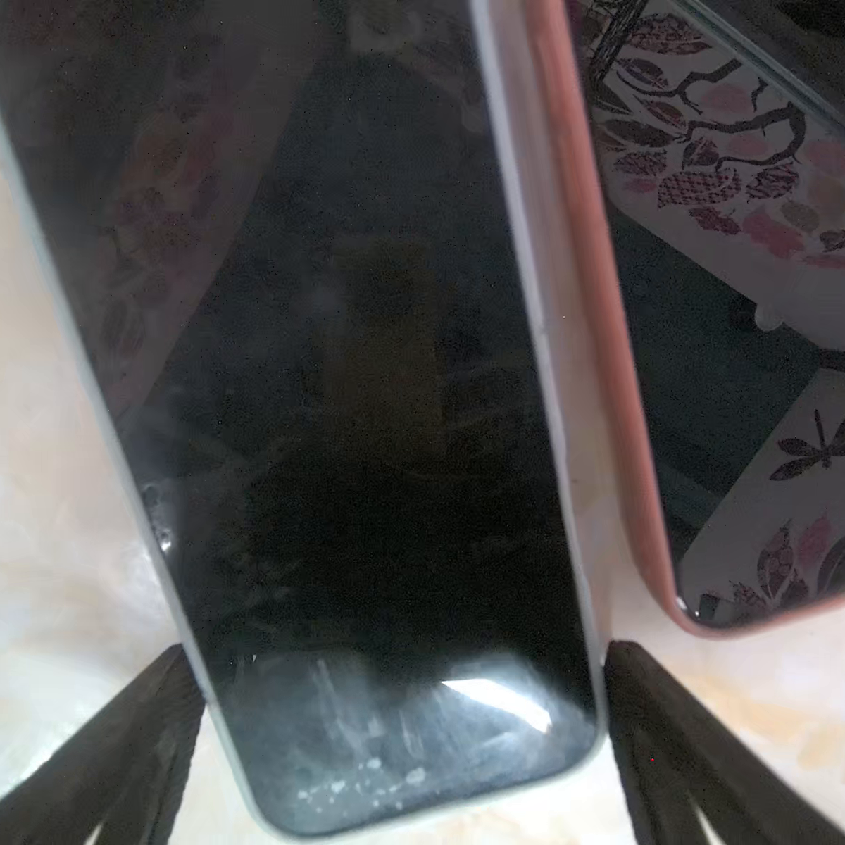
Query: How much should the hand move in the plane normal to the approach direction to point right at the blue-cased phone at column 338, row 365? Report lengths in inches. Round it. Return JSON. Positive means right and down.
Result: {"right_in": 0, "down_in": -2}
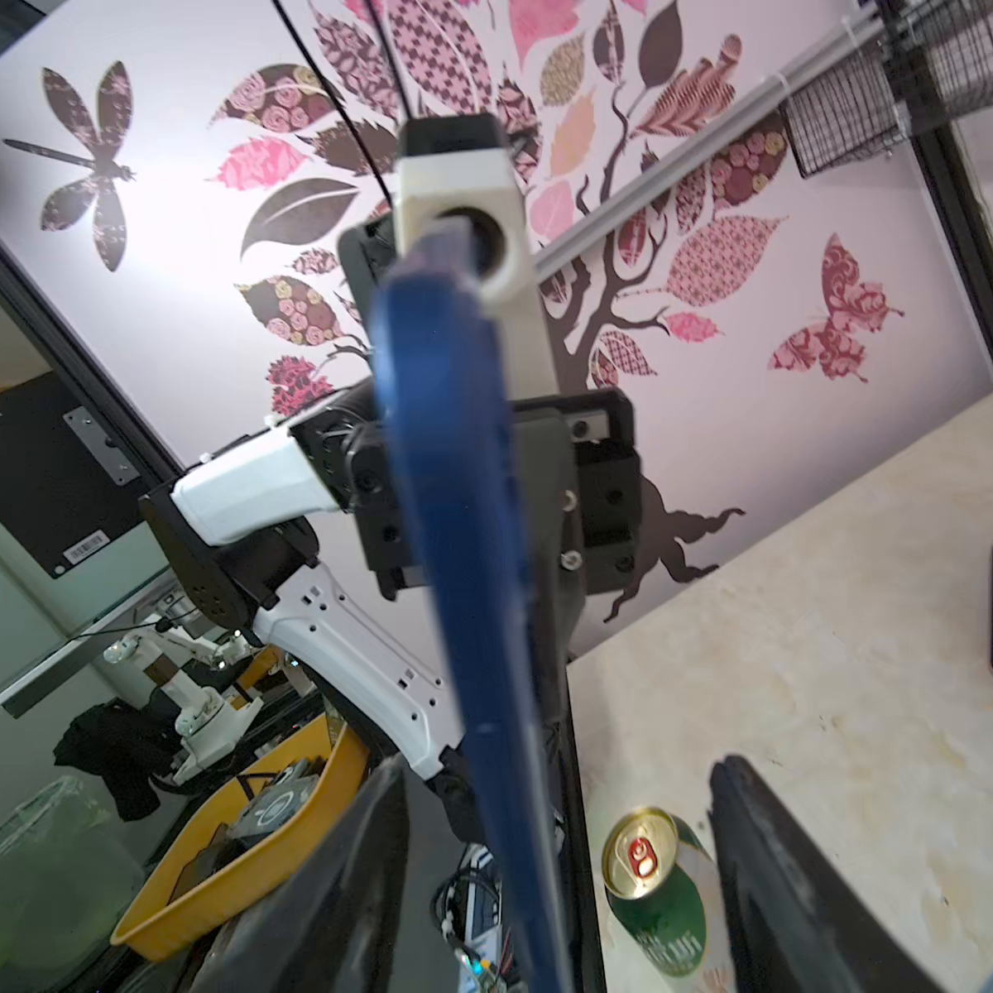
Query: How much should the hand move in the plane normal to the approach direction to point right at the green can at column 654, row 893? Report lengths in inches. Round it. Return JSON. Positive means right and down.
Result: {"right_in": 2, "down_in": 10}
